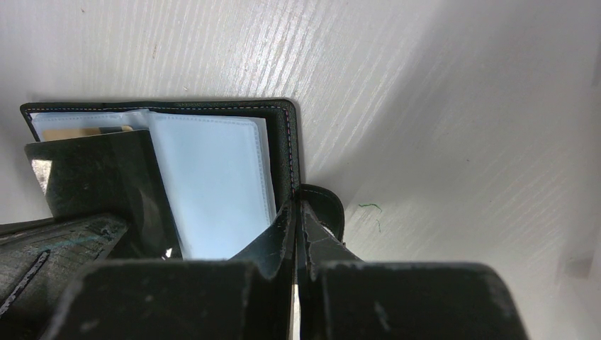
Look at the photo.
nearest to cam (the spot at (115, 88)|the spot at (261, 88))	The spot at (261, 88).
further back: the spot at (592, 200) or the spot at (53, 310)	The spot at (53, 310).
more distant: the spot at (145, 20) or the spot at (217, 249)	The spot at (217, 249).
the spot at (512, 177) observed depth	0.120 m.
the spot at (145, 20) distance from the spot at (53, 310)	0.150 m.
true distance the spot at (115, 88) to the spot at (261, 88)	0.080 m.
the spot at (512, 177)–the spot at (592, 200) distance	0.029 m.
